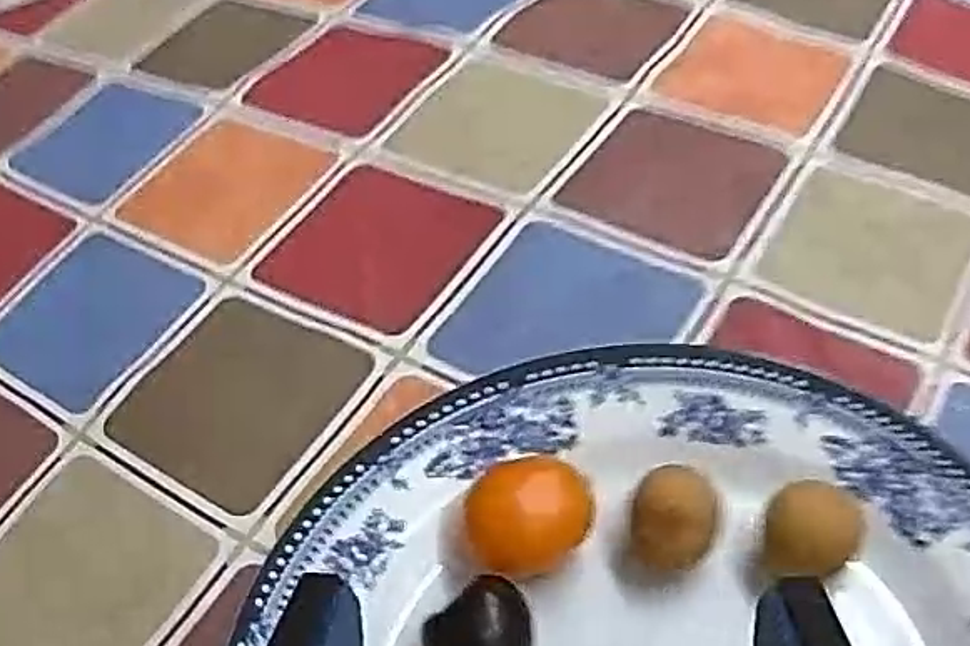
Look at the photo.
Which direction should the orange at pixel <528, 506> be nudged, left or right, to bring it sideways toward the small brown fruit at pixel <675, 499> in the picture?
Right
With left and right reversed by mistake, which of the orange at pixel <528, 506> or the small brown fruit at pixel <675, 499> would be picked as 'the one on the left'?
The small brown fruit
